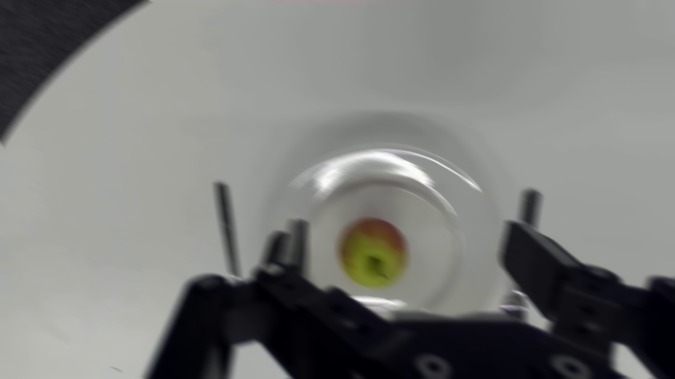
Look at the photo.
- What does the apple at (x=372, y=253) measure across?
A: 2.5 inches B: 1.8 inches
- A
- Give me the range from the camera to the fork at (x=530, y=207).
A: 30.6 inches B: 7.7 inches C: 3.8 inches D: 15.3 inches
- D
